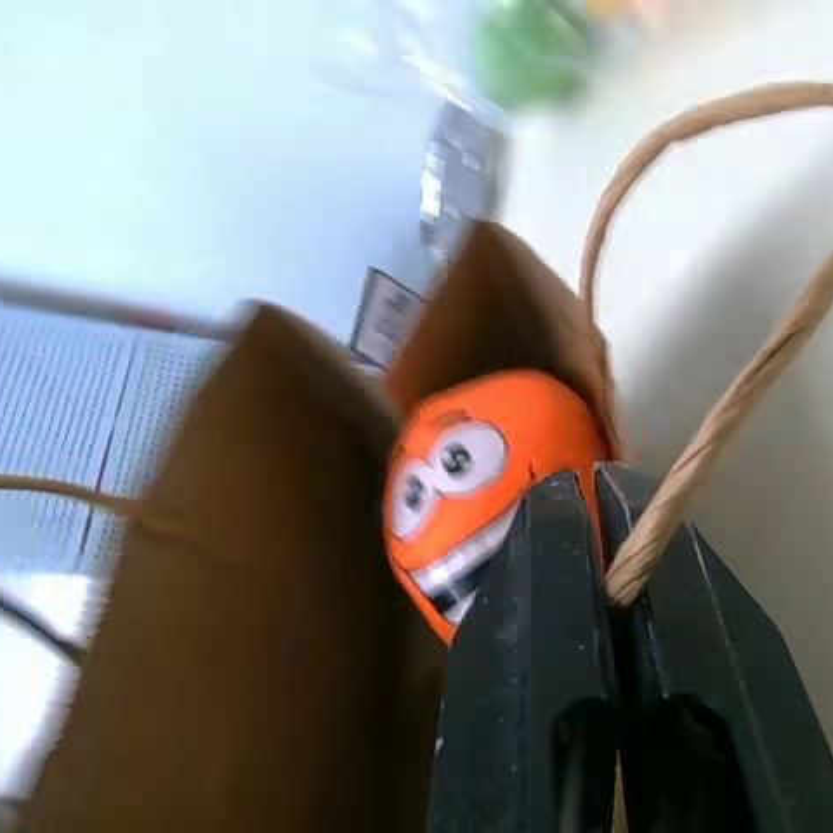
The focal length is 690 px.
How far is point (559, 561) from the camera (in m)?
0.069
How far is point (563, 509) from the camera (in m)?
0.079
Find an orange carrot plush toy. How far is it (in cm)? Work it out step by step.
Position in the image: (483, 441)
Edge pixels: (392, 562), (576, 395)
Span in pixels = √((576 - 392)² + (562 - 395)²) = 248 px
Physical span ≈ 5.3 cm
Depth = focal length · physical span / span in pixels = 690 · 5.3 / 248 = 14.7 cm
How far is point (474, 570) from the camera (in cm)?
13.1
